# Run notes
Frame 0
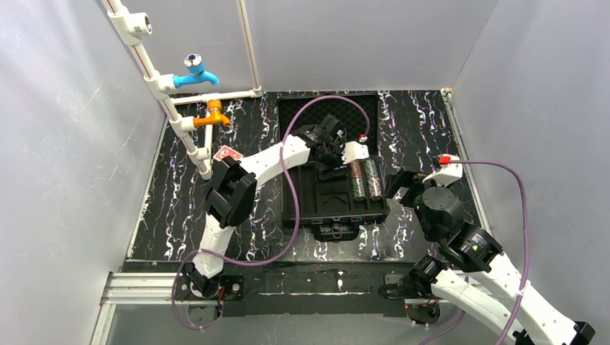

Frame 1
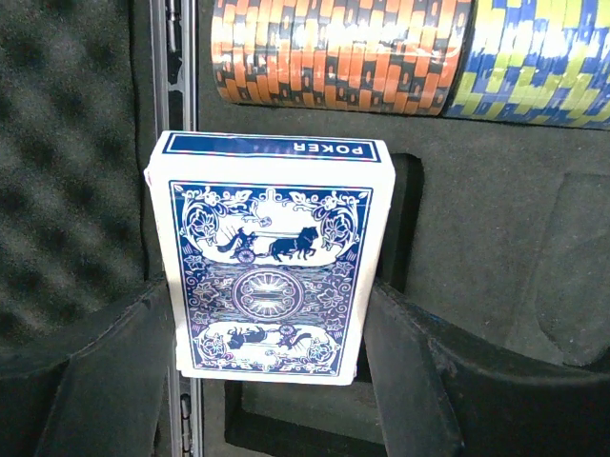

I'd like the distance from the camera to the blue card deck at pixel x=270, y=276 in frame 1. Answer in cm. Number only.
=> 12.5
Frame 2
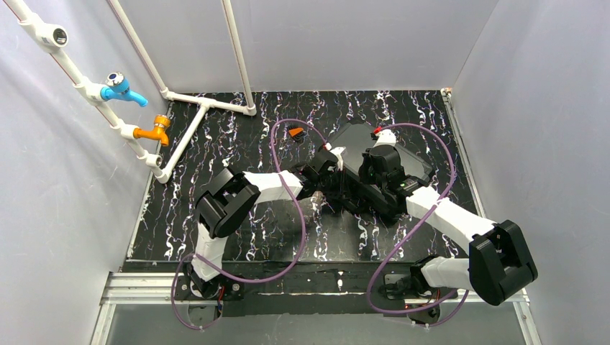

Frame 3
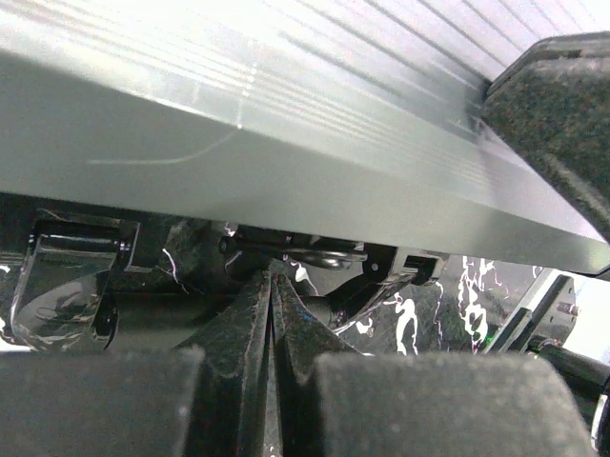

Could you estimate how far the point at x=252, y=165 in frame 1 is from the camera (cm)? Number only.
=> 10.6
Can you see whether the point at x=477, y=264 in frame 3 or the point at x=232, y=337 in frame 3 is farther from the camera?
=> point at x=477, y=264 in frame 3
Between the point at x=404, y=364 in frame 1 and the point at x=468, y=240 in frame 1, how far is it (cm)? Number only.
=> 5.9
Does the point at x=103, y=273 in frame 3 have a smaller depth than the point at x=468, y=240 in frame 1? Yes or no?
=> Yes
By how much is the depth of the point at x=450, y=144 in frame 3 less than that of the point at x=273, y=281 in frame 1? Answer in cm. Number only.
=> 5.2
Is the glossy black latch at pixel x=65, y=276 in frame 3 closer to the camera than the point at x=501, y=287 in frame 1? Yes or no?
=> Yes
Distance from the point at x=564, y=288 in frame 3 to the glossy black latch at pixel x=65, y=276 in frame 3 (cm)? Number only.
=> 43.3
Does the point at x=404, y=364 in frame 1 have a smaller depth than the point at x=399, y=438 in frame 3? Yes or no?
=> No
